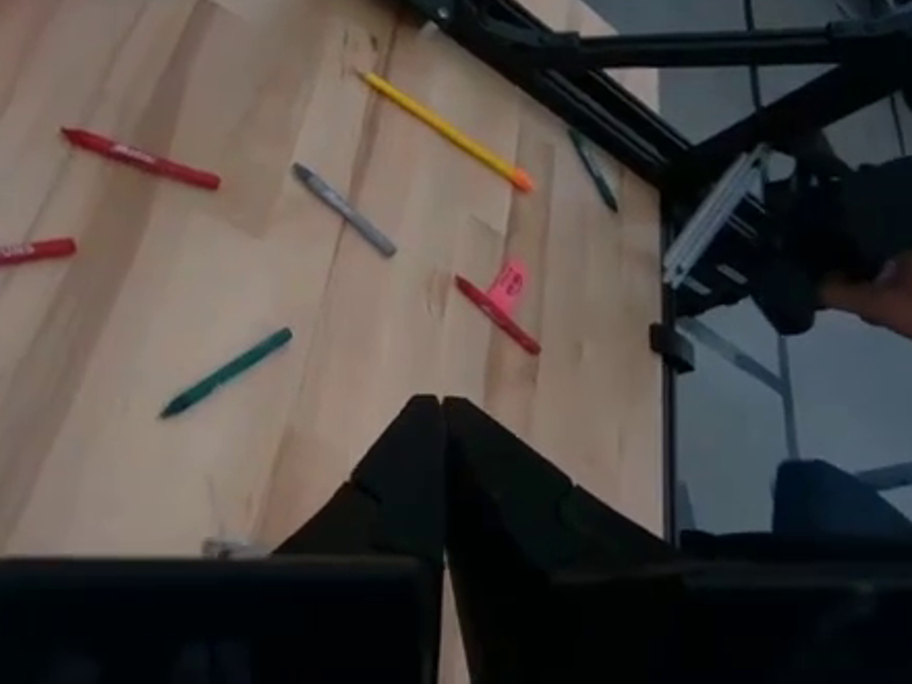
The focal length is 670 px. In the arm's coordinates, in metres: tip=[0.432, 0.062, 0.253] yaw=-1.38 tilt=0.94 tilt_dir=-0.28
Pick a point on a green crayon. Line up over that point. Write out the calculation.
Green crayon: pixel (229, 372)
Spot straight below the gripper: (114, 574)
Gap right in the picture ≈ 0.041 m
Gap up in the picture ≈ 0.106 m
Picture right, in the arm's axes = (cos(yaw), sin(yaw)) = (cos(-1.38), sin(-1.38)) = (0.190, -0.982)
Picture up, in the arm's axes = (-sin(yaw), cos(yaw)) = (0.982, 0.190)
Move = gap right × picture right + gap up × picture up = 0.041 × (0.190, -0.982) + 0.106 × (0.982, 0.190) = (0.112, -0.020) m
New position = tip + move = (0.432, 0.062) + (0.112, -0.020) = (0.544, 0.042) m
Distance to move = √(0.112² + (-0.020)²) = 0.114 m
Already lined up (within 0.02 m)? 0.114 ≥ 0.02, so no
